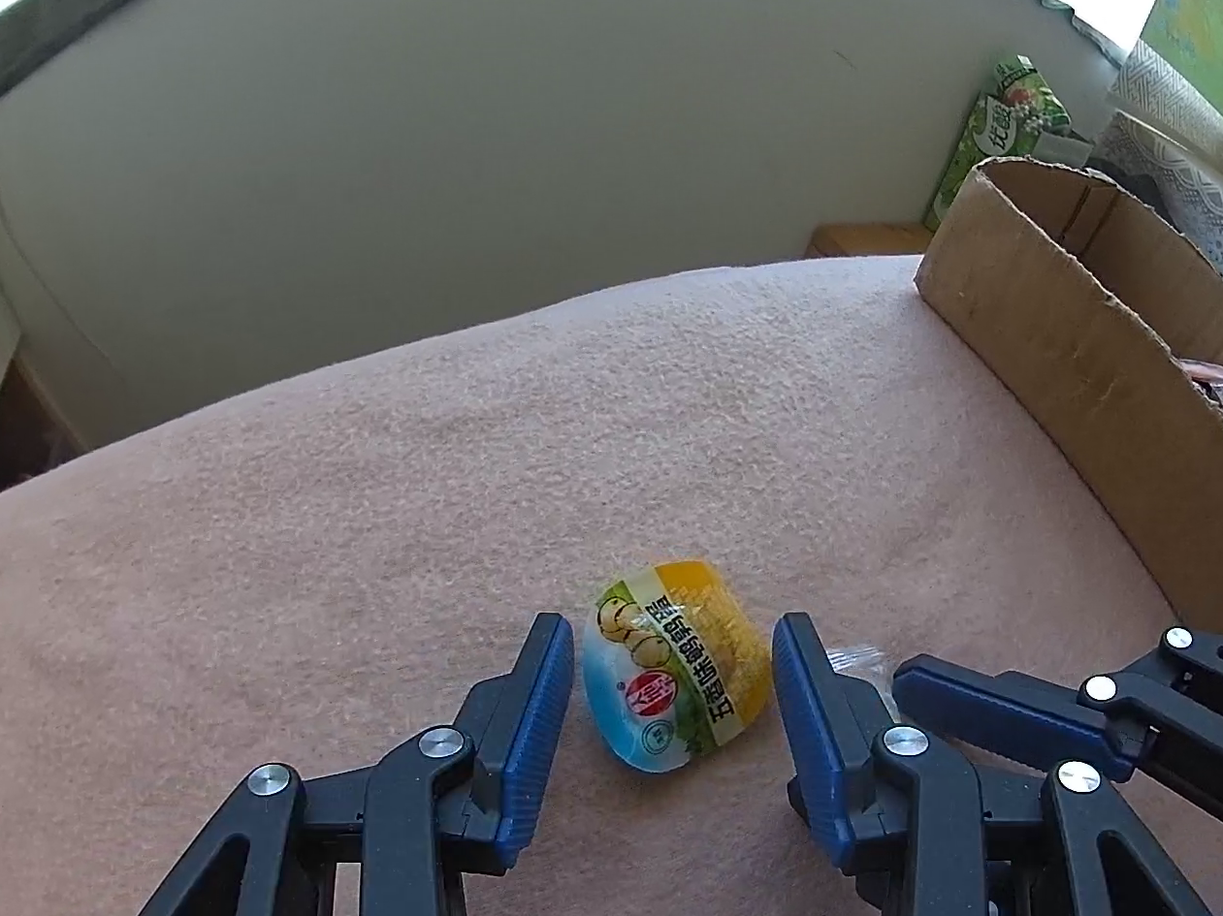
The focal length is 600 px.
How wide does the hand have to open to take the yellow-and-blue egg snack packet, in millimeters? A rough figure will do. My estimate is 37 millimeters.
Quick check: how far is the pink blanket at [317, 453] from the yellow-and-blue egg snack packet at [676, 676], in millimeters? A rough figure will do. Just about 112 millimeters.
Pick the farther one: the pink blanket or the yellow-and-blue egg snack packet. I think the pink blanket.
